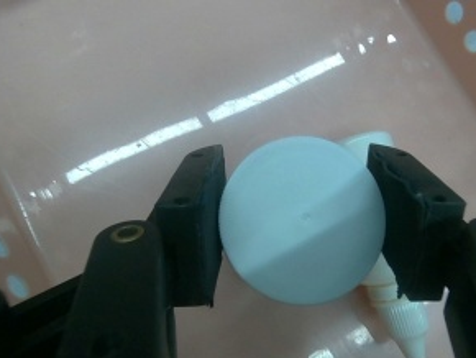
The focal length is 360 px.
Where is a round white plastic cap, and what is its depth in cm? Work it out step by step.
Location: (302, 220)
Edge pixels: (302, 137), (302, 304)
Apparent size = 304 − 137 = 167 px
True size ≈ 4.1 cm
Depth = focal length × true size / apparent size = 360 × 4.1 / 167 = 8.8 cm
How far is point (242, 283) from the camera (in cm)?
14.4
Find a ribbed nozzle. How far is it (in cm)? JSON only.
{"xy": [398, 316], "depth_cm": 12.4}
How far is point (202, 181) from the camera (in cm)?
8.7
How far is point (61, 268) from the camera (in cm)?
13.6
